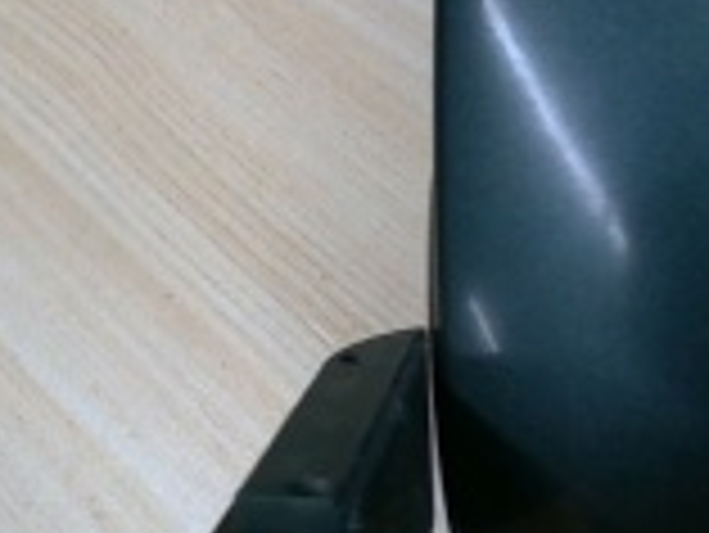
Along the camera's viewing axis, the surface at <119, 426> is 0.18 m out.
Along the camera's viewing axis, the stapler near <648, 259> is 0.08 m out.
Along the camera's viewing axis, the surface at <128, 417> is 0.18 m out.
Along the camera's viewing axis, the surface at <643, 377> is 0.08 m out.
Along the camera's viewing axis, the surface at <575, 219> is 0.08 m out.
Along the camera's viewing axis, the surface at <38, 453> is 0.18 m out.
